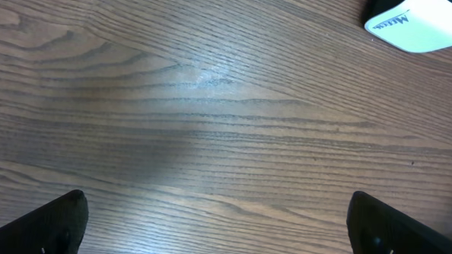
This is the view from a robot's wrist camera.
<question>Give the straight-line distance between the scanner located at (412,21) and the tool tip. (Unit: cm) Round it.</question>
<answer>It measures 27 cm.</answer>
